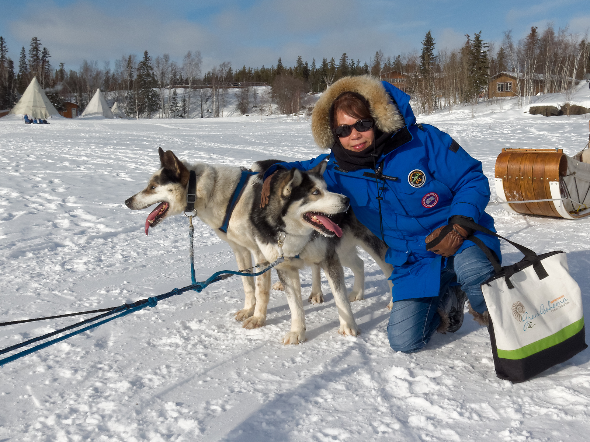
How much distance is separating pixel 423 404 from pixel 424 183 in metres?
0.98

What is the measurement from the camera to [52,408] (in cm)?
157

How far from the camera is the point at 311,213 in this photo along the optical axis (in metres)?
2.11

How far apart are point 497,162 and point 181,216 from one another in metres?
3.32

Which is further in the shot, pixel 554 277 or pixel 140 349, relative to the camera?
pixel 140 349

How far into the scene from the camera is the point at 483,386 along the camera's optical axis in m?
1.61

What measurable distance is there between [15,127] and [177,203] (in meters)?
19.9

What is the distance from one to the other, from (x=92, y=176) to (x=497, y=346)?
652 cm

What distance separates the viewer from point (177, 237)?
3.95m

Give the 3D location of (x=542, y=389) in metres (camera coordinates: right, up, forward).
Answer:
(0.91, -0.62, 1.55)

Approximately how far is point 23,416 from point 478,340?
1906mm

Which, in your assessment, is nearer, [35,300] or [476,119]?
[35,300]

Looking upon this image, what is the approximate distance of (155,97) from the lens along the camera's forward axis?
4409 centimetres

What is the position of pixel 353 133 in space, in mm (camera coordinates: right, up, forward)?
(286, 429, 2078)

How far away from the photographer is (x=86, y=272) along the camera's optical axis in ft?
9.82

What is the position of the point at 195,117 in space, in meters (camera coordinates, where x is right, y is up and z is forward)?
(-10.48, 11.00, 45.50)

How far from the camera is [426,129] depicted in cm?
211

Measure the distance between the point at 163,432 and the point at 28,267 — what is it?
86.7 inches

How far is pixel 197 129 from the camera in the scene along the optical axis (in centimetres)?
1962

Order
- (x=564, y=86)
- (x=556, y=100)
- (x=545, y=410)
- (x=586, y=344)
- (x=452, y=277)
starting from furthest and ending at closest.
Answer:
(x=564, y=86)
(x=556, y=100)
(x=452, y=277)
(x=586, y=344)
(x=545, y=410)

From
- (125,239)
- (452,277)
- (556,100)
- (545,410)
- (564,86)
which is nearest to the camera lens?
(545,410)

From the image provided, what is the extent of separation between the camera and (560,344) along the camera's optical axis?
5.32 ft

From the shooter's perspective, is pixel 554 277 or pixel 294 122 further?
pixel 294 122
